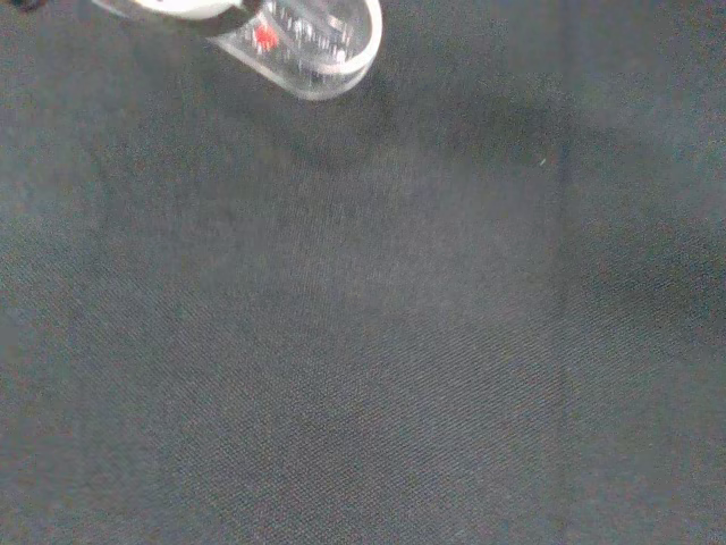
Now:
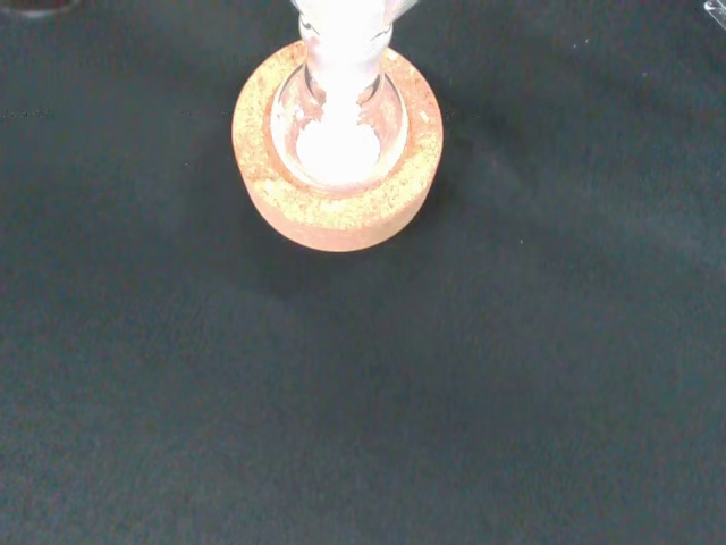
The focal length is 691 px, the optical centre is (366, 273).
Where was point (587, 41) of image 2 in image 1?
out of view
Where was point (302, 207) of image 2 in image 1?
out of view
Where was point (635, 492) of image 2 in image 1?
out of view
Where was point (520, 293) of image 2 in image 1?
out of view
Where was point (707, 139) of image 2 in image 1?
[94, 79]
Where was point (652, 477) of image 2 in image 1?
out of view
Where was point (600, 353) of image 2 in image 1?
out of view
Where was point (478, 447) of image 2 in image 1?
out of view
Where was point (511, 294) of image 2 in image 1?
out of view
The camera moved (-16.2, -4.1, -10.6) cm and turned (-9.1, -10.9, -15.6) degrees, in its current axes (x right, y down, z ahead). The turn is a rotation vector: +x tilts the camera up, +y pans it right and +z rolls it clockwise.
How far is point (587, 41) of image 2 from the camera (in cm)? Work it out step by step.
Match in image 1: out of view, so can't triangulate
Estimated depth: about 30.5 cm
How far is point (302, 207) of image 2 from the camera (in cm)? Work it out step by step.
Match in image 1: out of view, so can't triangulate
Estimated depth: about 25.4 cm
